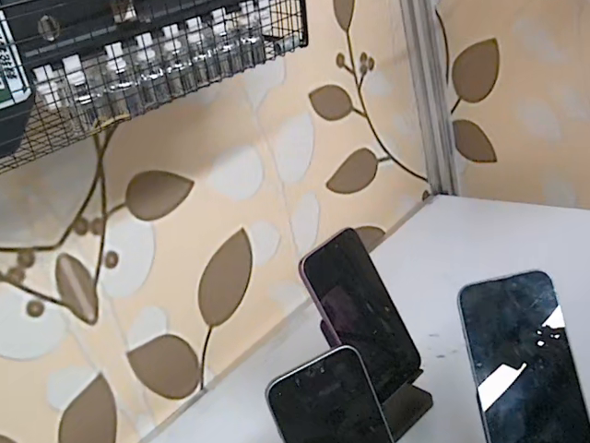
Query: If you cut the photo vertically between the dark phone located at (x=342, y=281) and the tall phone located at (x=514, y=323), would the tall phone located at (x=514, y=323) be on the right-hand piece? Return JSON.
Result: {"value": "yes"}
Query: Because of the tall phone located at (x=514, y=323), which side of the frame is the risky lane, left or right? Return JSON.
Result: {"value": "right"}
